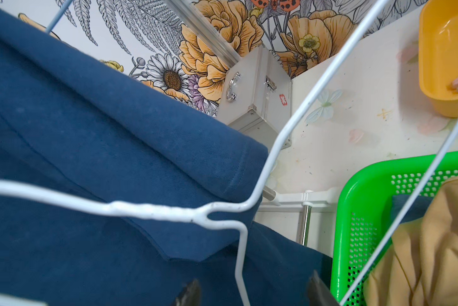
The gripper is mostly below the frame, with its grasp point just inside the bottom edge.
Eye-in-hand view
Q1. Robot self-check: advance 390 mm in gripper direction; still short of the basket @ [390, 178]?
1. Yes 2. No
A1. 2.

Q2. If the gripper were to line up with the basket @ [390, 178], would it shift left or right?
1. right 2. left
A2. 1.

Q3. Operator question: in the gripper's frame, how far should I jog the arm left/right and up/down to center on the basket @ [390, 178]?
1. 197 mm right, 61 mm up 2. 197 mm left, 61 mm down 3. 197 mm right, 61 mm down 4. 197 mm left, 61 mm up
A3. 3.

